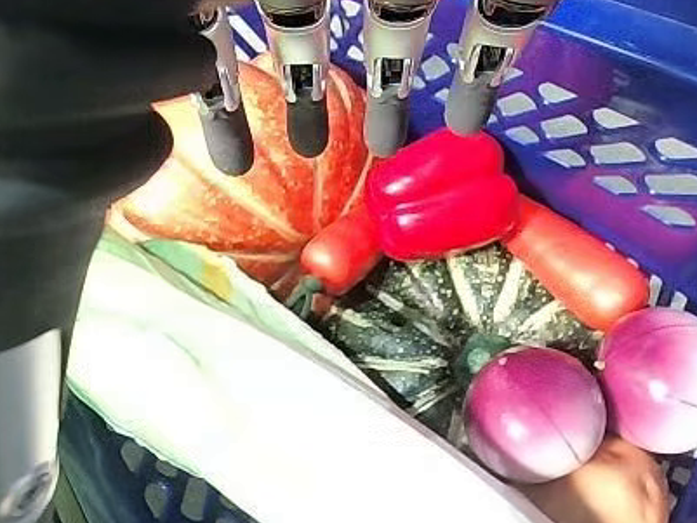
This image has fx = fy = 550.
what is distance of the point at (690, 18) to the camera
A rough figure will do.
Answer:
18 centimeters.
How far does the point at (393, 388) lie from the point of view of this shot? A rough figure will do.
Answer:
35 centimeters.
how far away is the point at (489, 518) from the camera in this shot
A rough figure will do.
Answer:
22 centimeters.
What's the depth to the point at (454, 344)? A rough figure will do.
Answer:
36 centimeters.
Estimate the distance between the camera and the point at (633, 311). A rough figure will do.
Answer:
31 centimeters.
